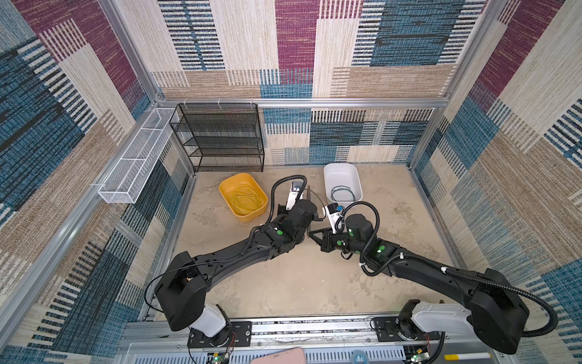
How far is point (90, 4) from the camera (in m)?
0.66
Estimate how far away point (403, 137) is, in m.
1.16
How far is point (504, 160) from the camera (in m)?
0.73
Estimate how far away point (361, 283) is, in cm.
85.0
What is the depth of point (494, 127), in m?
0.76
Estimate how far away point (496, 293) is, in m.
0.47
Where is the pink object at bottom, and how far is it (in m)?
(293, 355), 0.688 m
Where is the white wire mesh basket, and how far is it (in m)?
(126, 182), 0.717 m
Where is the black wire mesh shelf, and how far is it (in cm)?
(216, 137), 112.6 cm
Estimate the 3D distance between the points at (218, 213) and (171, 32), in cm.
69.6
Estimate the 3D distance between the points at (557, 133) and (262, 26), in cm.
89.1
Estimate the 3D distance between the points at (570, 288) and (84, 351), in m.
1.24
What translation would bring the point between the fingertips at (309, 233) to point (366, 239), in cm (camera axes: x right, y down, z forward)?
14.0, -1.9, -17.6
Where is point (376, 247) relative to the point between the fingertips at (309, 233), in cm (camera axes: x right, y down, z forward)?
17.1, 0.7, -15.7
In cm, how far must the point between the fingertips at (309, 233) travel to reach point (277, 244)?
25.1
